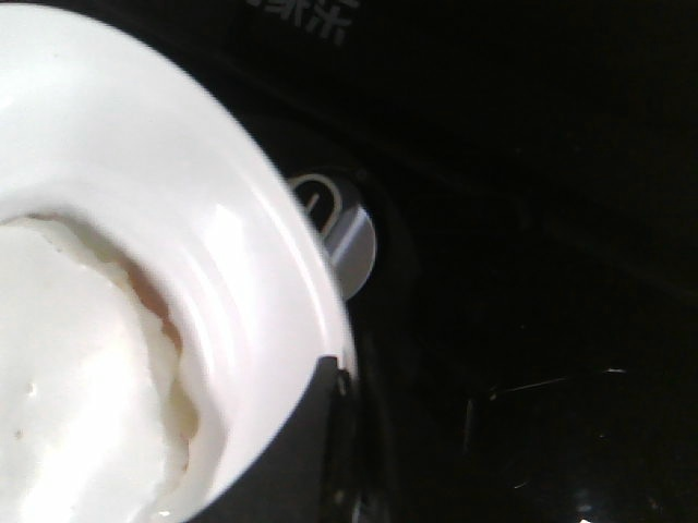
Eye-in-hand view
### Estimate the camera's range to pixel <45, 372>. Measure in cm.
15.5

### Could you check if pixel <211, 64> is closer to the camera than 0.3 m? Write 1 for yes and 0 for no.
1

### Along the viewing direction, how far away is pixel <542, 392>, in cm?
16.6

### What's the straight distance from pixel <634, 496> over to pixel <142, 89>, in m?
0.180

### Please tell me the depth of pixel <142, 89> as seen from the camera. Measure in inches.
5.4

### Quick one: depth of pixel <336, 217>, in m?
0.142

